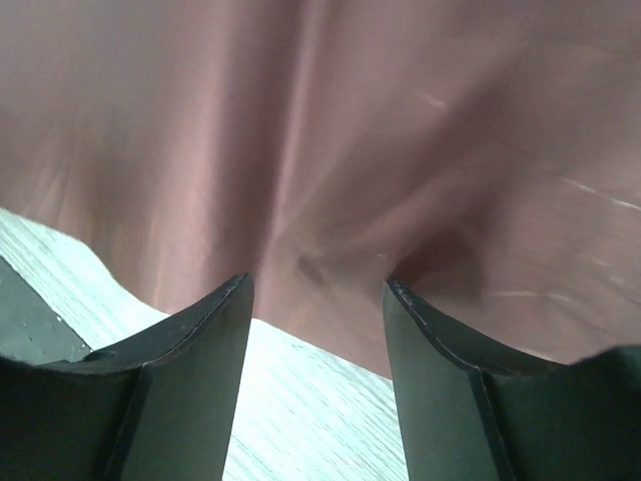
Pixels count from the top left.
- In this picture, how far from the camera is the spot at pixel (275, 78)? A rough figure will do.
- Along the camera's viewing axis, the spot at pixel (275, 78) is 14 centimeters out.
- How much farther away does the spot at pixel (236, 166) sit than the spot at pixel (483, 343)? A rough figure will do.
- The range offset of the spot at pixel (236, 166) beyond the spot at pixel (483, 343) is 8 centimeters.
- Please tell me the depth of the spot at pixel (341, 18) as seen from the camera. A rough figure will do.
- The picture puts the spot at pixel (341, 18) at a depth of 13 centimeters.
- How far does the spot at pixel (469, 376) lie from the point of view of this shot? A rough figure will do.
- From where the picture was taken, the spot at pixel (469, 376) is about 6 centimeters away.
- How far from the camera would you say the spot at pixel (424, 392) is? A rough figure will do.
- From the lens, the spot at pixel (424, 392) is about 9 centimeters away.
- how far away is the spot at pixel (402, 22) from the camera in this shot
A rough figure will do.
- The depth of the spot at pixel (402, 22) is 12 centimeters.
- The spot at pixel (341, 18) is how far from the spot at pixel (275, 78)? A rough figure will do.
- The distance separating the spot at pixel (275, 78) and the spot at pixel (341, 18) is roughly 3 centimeters.
